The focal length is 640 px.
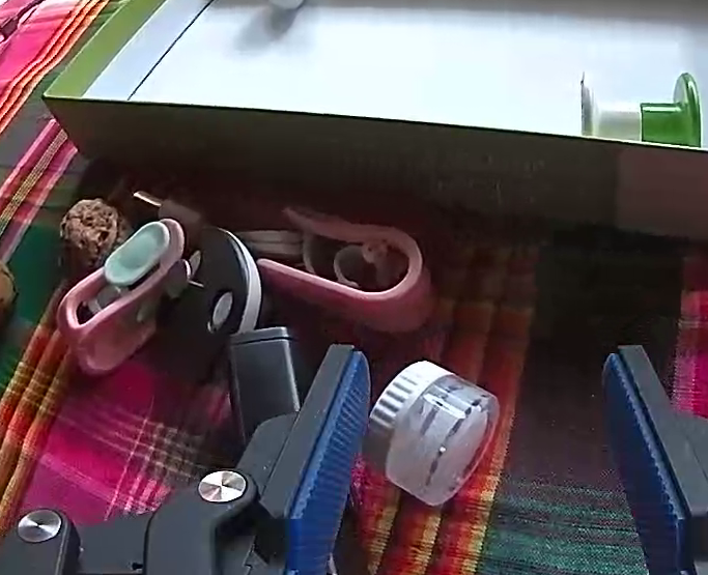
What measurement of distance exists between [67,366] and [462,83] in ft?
0.53

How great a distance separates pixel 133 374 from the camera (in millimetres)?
182

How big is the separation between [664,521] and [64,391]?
0.17 meters

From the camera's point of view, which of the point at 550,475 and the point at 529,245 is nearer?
the point at 550,475

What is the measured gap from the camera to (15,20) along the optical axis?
345mm

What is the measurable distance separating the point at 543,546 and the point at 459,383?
0.134 ft

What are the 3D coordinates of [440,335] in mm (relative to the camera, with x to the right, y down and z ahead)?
(22, 12, 161)

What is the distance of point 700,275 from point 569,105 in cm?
7.3

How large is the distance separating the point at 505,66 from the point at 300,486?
170 mm

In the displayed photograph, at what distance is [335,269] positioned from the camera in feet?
0.55

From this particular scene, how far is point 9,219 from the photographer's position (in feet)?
0.80

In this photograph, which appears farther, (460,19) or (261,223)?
(460,19)

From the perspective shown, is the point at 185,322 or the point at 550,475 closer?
the point at 550,475

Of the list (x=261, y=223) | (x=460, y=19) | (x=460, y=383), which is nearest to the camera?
(x=460, y=383)

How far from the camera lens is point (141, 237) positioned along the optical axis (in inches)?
7.05

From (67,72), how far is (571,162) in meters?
0.19

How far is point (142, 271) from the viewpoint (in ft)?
0.57

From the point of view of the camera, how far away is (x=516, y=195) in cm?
16.0

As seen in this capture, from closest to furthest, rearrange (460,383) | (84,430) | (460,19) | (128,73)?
1. (460,383)
2. (84,430)
3. (460,19)
4. (128,73)

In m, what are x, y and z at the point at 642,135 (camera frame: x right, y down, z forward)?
(0.072, -0.038, 0.146)

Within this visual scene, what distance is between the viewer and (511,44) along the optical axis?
0.21 m

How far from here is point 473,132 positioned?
0.15 meters

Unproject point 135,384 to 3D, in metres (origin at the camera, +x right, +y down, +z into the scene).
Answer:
(-0.065, 0.030, 0.180)
